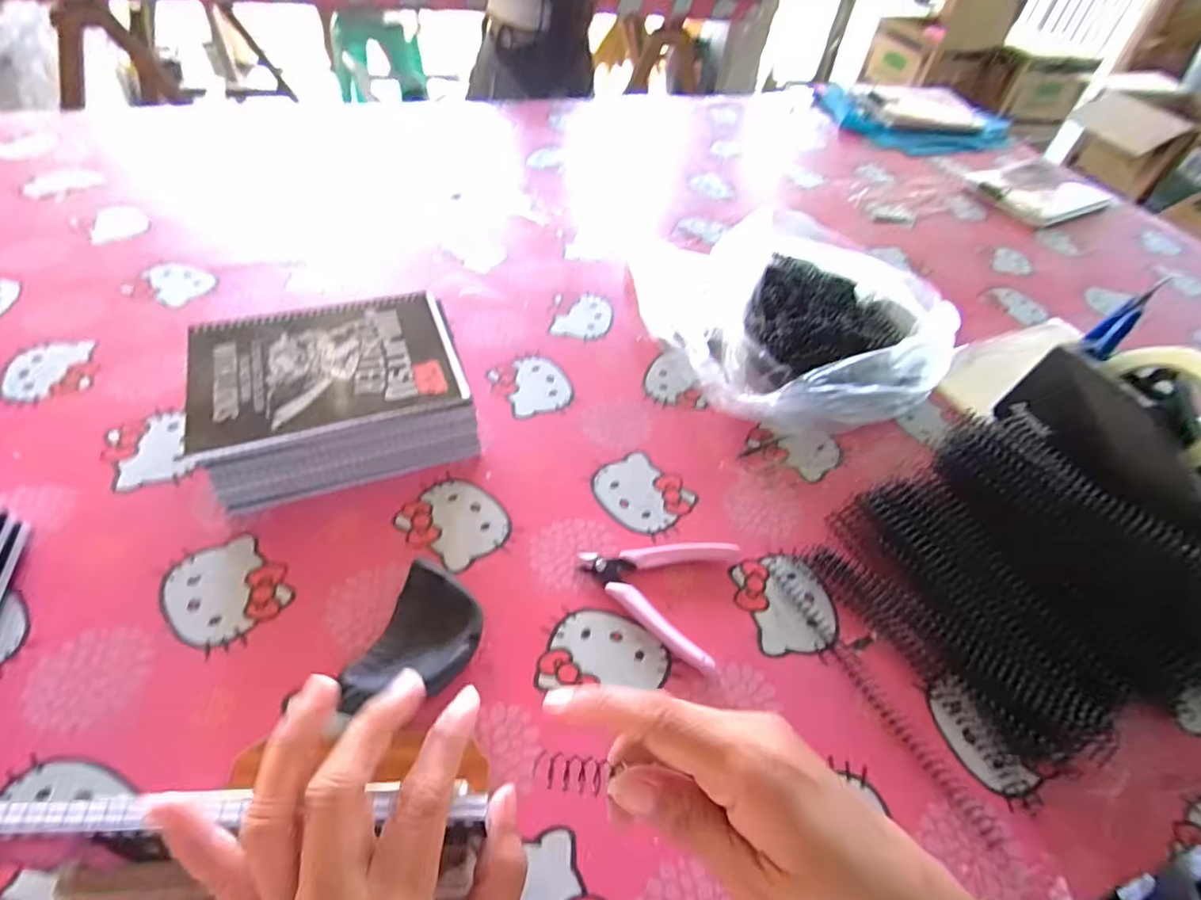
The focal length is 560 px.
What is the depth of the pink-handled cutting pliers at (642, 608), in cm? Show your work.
Edge pixels: (577, 557), (741, 556)
Actual size parallel to the image plane ≈ 12.4 cm
Size in pixels = sqrt((741 - 577)^2 + (557 - 556)^2) = 164 px
Distance = focal length * actual size / size in pixels = 560 * 12.4 / 164 = 42.3 cm
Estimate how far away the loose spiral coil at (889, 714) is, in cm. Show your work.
Edge pixels: (783, 564), (1002, 848)
Actual size parallel to the image plane ≈ 25.2 cm
Size in pixels = sqrt((1002 - 783)^2 + (848 - 564)^2) = 359 px
Distance = focal length * actual size / size in pixels = 560 * 25.2 / 359 = 39.3 cm
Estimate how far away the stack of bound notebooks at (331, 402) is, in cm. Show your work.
Edge pixels: (182, 437), (471, 392)
Actual size parallel to the image plane ≈ 25.2 cm
Size in pixels = sqrt((471 - 182)^2 + (437 - 392)^2) = 292 px
Distance = focal length * actual size / size in pixels = 560 * 25.2 / 292 = 48.3 cm
